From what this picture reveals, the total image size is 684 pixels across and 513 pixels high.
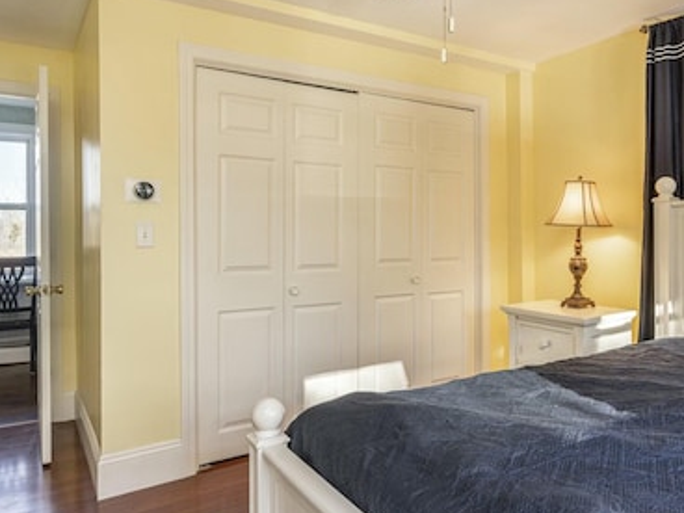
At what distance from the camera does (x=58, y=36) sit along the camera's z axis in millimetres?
3515

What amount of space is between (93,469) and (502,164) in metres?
2.87

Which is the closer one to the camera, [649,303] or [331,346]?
[649,303]

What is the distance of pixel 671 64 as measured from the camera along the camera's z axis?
2.65 meters

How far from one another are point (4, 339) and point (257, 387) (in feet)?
11.6

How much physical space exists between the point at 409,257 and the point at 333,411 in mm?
1996

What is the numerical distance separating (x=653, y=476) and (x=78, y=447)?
315 cm

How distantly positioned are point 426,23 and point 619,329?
1.92m

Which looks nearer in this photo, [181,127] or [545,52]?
[181,127]

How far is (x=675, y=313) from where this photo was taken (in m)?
2.53

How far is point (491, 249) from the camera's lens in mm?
3720

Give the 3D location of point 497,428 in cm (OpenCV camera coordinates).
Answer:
(35, 38, 125)

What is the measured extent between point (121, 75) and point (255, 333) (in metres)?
1.35

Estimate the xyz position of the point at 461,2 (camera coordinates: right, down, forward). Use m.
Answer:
(0.59, -1.24, 2.74)

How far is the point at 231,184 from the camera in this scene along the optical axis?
2984mm

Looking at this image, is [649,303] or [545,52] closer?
[649,303]

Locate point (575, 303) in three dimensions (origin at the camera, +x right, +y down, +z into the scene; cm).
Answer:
(127, 26, 297)

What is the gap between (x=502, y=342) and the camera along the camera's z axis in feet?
12.4

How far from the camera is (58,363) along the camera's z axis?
3874 mm

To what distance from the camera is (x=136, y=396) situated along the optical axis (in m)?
2.78

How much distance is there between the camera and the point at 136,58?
2.75 metres
